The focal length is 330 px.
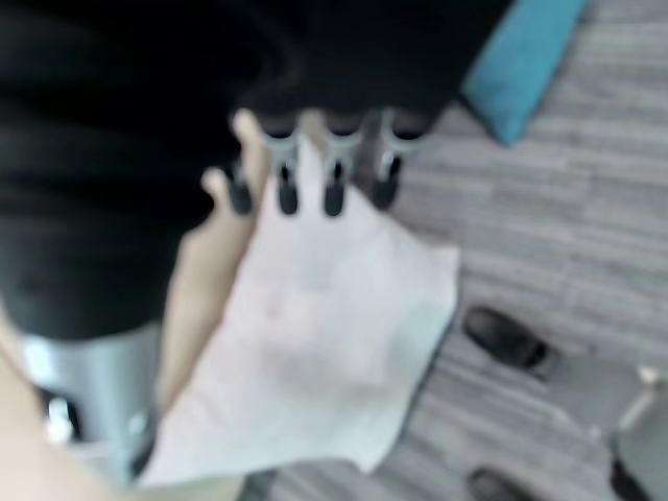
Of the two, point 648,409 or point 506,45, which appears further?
point 506,45

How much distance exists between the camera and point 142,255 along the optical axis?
8.1 centimetres

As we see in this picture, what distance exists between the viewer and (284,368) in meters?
0.403

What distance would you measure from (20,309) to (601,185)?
715 millimetres

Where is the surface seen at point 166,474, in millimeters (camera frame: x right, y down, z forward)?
(-175, 240, 381)

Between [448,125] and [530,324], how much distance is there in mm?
397

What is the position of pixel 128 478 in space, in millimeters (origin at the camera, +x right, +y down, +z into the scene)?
(-105, 118, 183)

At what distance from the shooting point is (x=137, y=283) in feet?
0.283

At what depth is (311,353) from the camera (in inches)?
16.37

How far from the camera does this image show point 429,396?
1.970ft

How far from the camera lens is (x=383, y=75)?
0.073 metres

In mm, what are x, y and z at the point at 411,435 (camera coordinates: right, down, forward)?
(171, 310, 606)

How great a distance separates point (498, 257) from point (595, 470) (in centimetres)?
35.5

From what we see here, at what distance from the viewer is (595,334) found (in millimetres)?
523

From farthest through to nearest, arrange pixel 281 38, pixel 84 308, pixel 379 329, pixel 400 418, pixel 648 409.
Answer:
pixel 400 418 → pixel 379 329 → pixel 648 409 → pixel 84 308 → pixel 281 38

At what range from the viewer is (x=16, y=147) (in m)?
0.058

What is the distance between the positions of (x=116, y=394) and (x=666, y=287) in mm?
704

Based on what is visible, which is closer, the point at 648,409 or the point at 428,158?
the point at 648,409

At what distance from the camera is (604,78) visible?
1.783 ft

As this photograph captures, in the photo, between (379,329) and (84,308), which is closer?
(84,308)

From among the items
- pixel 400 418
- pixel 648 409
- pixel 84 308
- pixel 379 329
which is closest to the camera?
pixel 84 308

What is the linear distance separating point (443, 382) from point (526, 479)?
0.622ft

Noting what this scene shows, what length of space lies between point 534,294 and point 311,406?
0.420m
